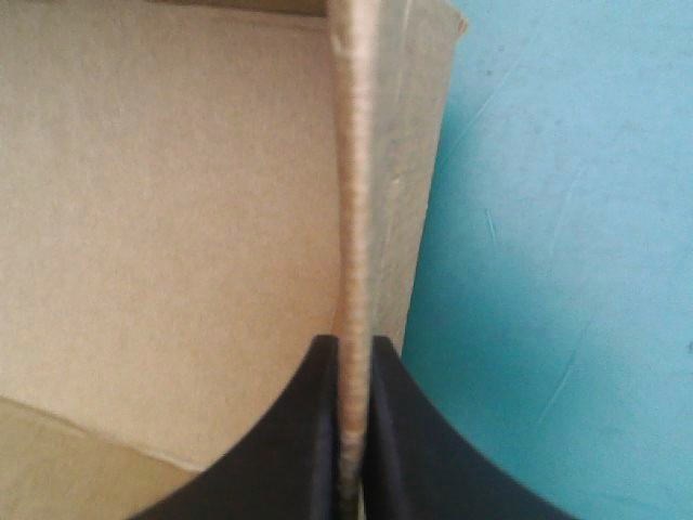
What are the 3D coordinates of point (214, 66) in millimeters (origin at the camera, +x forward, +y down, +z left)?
(192, -60, 47)

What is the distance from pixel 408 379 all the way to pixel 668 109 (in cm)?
13.9

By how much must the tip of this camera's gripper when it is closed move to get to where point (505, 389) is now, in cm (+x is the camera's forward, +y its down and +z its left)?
(6.4, 2.2, -5.4)

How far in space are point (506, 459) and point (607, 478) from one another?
32 mm

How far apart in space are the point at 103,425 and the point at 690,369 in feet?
0.701

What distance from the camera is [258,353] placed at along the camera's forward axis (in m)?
0.197

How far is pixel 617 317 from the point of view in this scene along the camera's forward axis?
17.8 cm

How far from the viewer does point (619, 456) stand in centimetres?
17.6

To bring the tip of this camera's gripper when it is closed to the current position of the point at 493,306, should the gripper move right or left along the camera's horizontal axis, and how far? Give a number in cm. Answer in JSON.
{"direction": "right", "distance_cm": 5.1}

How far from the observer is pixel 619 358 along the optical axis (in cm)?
17.7

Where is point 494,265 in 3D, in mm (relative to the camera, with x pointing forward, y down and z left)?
(189, 11, -52)

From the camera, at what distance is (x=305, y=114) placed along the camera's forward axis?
183 mm

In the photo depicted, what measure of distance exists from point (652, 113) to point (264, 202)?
0.133 meters

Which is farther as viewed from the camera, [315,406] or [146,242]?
[146,242]

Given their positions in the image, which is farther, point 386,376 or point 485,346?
point 485,346

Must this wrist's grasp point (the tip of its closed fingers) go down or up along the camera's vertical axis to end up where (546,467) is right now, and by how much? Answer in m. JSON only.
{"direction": "down", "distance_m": 0.046}

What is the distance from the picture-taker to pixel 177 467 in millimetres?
209

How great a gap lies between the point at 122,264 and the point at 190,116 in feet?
0.211

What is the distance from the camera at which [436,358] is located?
193mm

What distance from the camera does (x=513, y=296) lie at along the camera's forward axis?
187mm

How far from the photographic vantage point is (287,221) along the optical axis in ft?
0.622

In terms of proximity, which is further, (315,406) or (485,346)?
(485,346)

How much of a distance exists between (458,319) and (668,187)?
0.264 feet

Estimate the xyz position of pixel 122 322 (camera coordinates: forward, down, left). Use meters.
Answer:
(0.212, 0.034, 0.087)

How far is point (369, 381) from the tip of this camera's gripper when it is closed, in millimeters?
26
